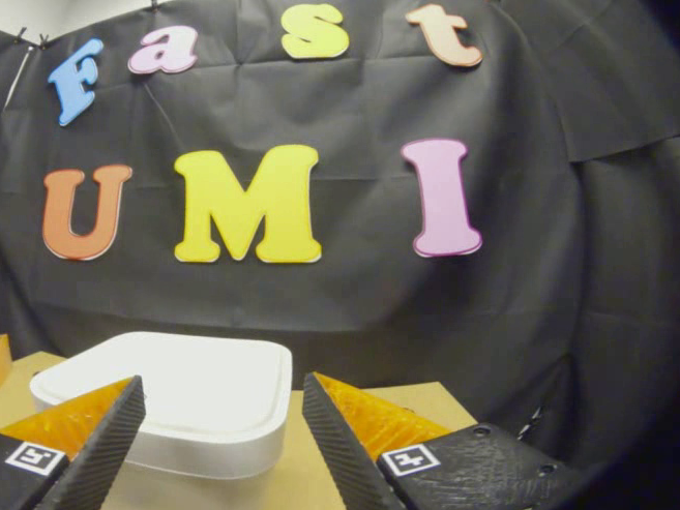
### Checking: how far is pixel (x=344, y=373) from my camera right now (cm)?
About 74.1 centimetres.

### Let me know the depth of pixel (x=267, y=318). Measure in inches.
About 28.2 inches.

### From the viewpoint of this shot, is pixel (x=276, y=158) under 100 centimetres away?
Yes.

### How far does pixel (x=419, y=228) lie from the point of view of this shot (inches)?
About 28.5 inches.

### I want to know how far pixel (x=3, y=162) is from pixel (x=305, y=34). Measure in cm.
About 109.0 centimetres.

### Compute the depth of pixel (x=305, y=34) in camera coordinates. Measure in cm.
About 71.7 centimetres.

